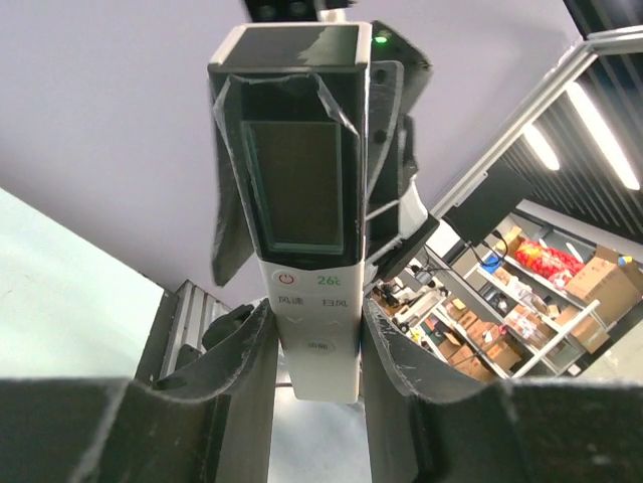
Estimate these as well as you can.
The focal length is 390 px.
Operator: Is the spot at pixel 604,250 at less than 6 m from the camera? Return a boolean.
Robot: True
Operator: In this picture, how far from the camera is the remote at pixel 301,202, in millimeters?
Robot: 91 mm
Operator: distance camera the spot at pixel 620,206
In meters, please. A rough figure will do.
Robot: 3.96 m
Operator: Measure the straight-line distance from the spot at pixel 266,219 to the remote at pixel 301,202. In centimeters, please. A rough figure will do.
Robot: 1 cm
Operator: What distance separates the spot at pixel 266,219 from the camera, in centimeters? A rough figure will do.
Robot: 10 cm
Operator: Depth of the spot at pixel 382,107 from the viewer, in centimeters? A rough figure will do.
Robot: 21 cm
